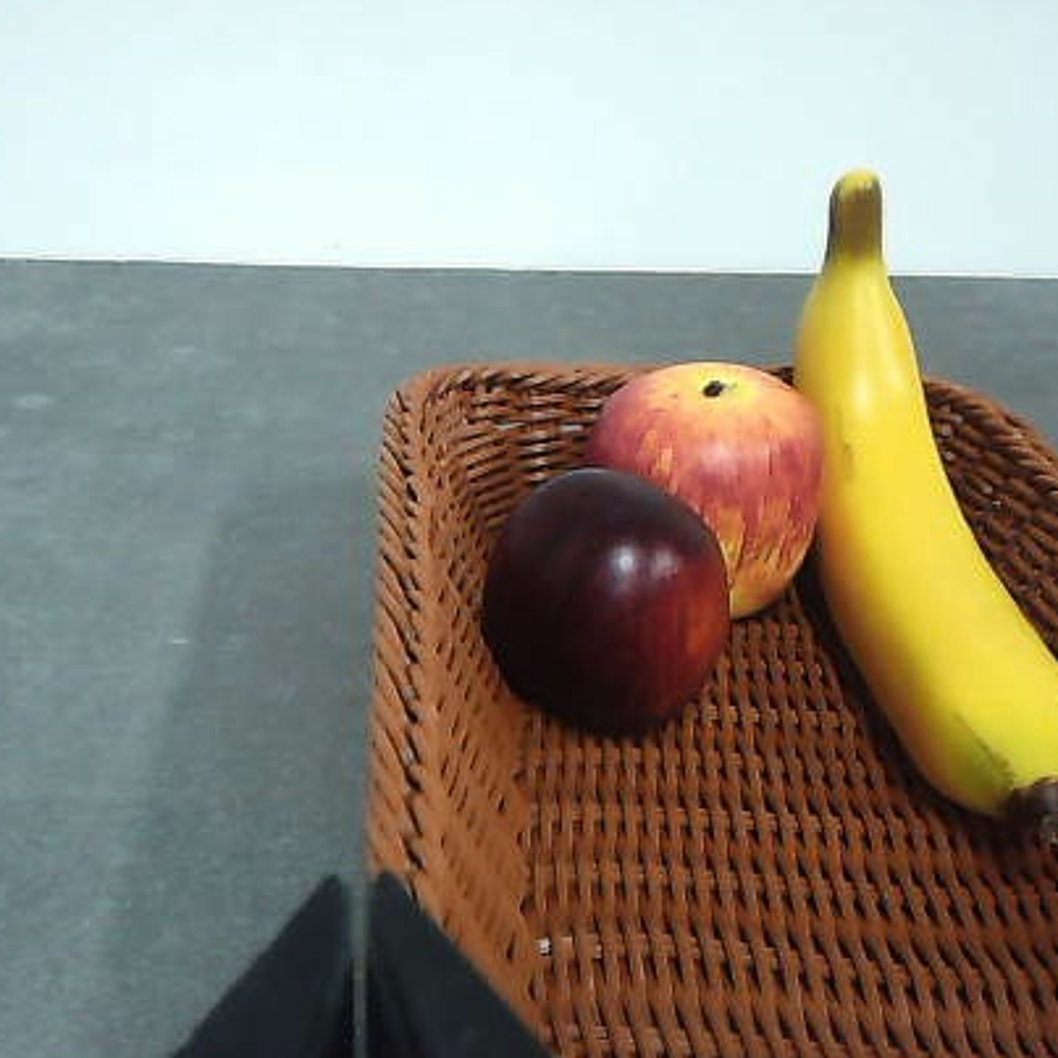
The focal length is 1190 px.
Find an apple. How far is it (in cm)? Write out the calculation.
Pixel: (715, 471)
Edge pixels: (649, 373), (807, 549)
Span in pixels = √((807 − 649)² + (549 − 373)²) = 237 px
Physical span ≈ 6.9 cm
Distance = focal length × physical span ÷ span in pixels = 1190 × 6.9 ÷ 237 = 34.6 cm
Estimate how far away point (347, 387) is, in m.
0.55
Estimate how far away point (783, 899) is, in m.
0.27
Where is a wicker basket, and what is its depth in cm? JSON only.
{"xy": [762, 991], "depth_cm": 25.1}
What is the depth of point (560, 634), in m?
0.30
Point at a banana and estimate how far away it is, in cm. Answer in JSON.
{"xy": [920, 555], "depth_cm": 32.2}
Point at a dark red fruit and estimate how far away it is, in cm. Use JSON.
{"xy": [605, 597], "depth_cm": 29.3}
